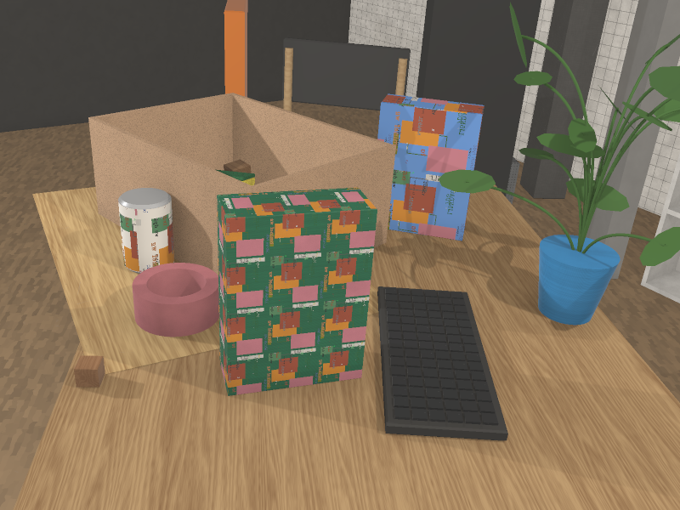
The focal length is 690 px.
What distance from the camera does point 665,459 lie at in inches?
28.75

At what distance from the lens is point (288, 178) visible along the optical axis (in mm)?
929

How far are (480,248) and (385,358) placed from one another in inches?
15.78

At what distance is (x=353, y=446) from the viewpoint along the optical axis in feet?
2.354

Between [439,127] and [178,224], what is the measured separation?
0.441 m

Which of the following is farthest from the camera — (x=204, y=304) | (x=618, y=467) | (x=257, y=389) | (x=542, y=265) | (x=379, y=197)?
(x=379, y=197)

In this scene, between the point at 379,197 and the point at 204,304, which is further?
the point at 379,197

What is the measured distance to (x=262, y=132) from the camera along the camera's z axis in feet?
4.210

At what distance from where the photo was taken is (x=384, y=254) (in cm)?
112.4

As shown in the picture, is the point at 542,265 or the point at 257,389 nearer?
the point at 257,389

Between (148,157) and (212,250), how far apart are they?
178mm

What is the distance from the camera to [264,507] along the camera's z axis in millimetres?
638

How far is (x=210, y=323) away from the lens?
0.897 metres

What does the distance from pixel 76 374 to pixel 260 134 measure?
65.0 centimetres

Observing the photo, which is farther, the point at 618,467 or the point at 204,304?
the point at 204,304

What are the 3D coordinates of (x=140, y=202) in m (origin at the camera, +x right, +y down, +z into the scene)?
(-0.281, -0.074, 0.972)

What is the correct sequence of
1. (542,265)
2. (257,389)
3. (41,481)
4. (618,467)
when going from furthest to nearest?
1. (542,265)
2. (257,389)
3. (618,467)
4. (41,481)

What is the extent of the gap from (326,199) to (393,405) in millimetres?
238

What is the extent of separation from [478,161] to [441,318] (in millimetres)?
1477

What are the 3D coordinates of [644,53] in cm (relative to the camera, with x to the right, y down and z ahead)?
(105.6, -70.0, 238.8)

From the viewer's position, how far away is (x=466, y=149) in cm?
111.9

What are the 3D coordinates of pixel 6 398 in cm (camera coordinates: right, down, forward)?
(-90.6, 38.9, 187.2)

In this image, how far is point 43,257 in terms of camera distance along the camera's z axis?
259.3 centimetres
